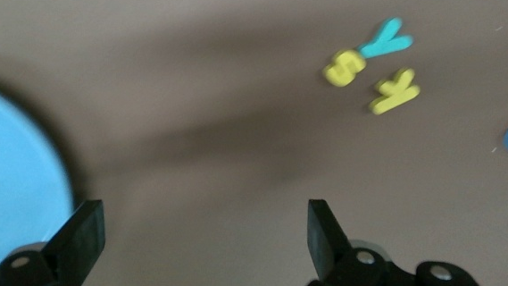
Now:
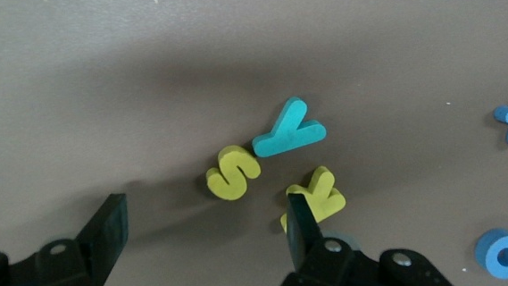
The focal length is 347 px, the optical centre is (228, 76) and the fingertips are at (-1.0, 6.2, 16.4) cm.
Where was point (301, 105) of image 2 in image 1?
[395, 23]
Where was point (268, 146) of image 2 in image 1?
[369, 50]
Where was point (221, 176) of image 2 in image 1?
[336, 70]
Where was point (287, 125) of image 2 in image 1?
[383, 37]
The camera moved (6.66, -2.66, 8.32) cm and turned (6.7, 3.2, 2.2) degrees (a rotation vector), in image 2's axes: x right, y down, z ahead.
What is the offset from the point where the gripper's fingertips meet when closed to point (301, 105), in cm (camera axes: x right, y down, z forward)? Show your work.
Match in image 1: (395, 23)
Lens distortion: small
With the camera's turn undone = (395, 23) rotated by (-6.7, -3.2, -2.2) degrees = (369, 59)
Shift in x = 369 - 301 = 68 px
Pixels from centre = 369 - 228 = 141 px
Depth = (focal length * move right - pixels from centre * move ahead) / shift = (347 * 6.66 - 141 * 8.32) / 68 = (2311.02 - 1173.12) / 68 = 1137.9 / 68 = 16.7 cm
Right of the camera = (x - centre x) * depth / focal length = (301 - 228) * 16.7 / 347 = 3.5 cm
Down from the camera = (y - centre y) * depth / focal length = (105 - 76) * 16.7 / 347 = 1.4 cm
From the fingertips = (right, down, depth) - fingertips = (3.5, 1.4, 16.7) - (-1.0, 6.2, 16.4) = (4.5, -4.8, 0.3) cm
Between the fingers? no
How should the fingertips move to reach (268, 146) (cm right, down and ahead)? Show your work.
Match in image 1: (369, 50)
Lens distortion: small
With the camera's turn undone = (369, 50) rotated by (-6.7, -3.2, -2.2) degrees = (346, 86)
Shift in x = 346 - 268 = 78 px
Pixels from centre = 346 - 228 = 118 px
Depth = (focal length * move right - pixels from centre * move ahead) / shift = (347 * 6.66 - 118 * 8.32) / 78 = (2311.02 - 981.76) / 78 = 1329.26 / 78 = 17.0 cm
Right of the camera = (x - centre x) * depth / focal length = (268 - 228) * 17.0 / 347 = 2.0 cm
Down from the camera = (y - centre y) * depth / focal length = (146 - 76) * 17.0 / 347 = 3.4 cm
From the fingertips = (right, down, depth) - fingertips = (2.0, 3.4, 17.0) - (-1.0, 6.2, 16.4) = (3.0, -2.8, 0.6) cm
Between the fingers? no
